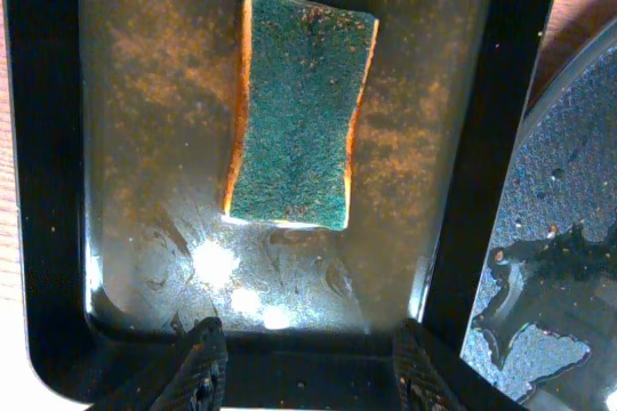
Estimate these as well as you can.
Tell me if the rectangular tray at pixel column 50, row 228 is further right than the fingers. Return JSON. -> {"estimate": false}
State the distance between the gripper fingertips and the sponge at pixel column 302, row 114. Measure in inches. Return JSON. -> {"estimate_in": 3}
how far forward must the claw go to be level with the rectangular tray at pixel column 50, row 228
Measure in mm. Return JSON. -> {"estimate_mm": 63}
